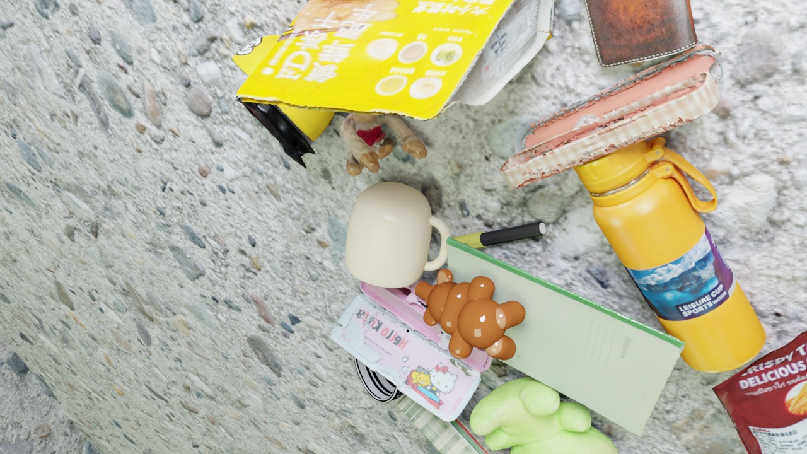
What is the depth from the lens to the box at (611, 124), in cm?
47.8
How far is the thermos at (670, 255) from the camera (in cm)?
51.4
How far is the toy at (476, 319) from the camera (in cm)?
63.9
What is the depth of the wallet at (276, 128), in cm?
65.7
